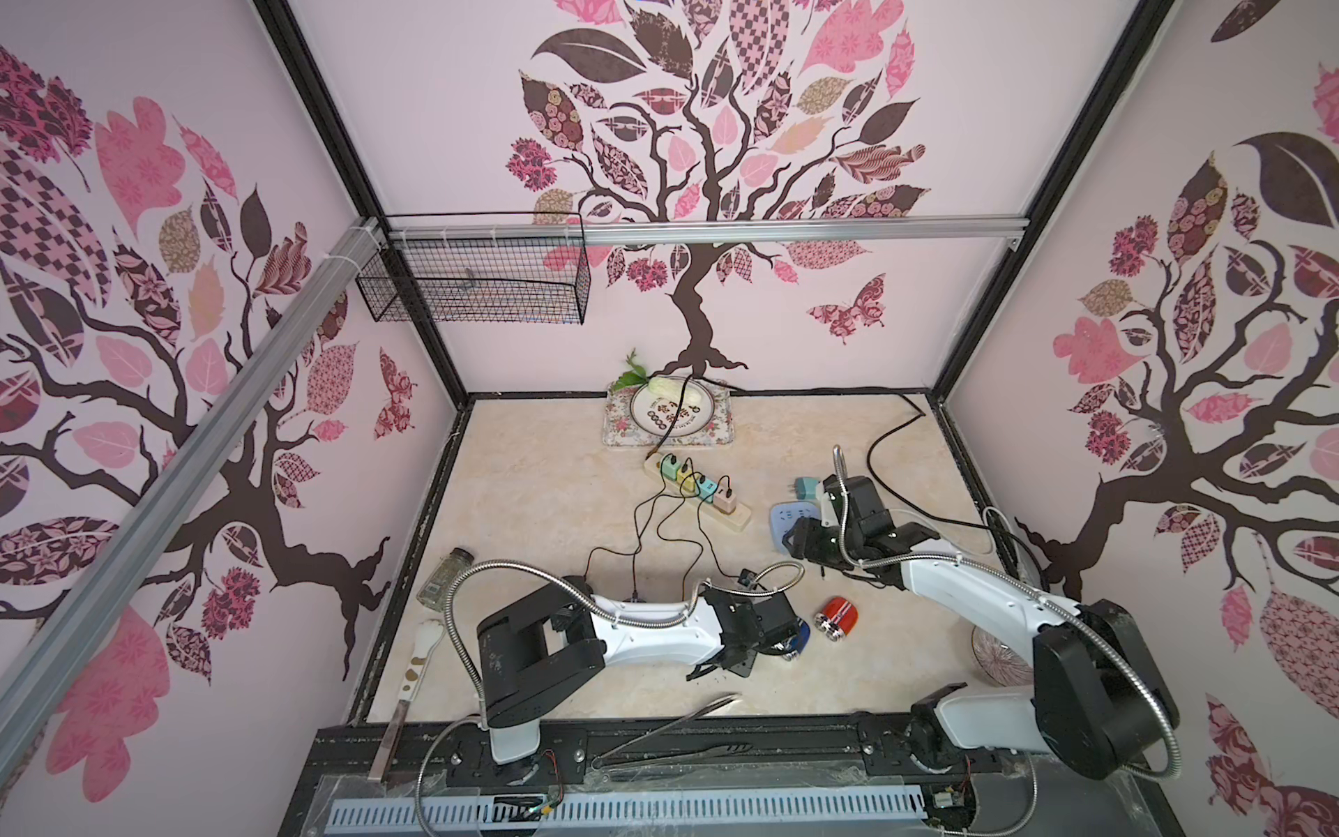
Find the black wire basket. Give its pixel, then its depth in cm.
(547, 282), 80.9 cm
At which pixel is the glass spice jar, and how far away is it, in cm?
(445, 579), 89.1 cm
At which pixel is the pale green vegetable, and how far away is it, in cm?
(664, 387), 118.3 cm
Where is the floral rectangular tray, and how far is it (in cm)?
(619, 427), 115.9 cm
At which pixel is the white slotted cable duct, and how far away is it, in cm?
(839, 800), 71.9 cm
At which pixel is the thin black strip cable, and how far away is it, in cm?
(694, 378), 123.7 cm
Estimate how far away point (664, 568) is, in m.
0.952
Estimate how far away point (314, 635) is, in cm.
61.9
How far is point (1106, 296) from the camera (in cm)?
80.1
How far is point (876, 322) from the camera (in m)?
1.155
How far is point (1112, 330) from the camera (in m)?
0.786
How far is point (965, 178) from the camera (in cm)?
93.1
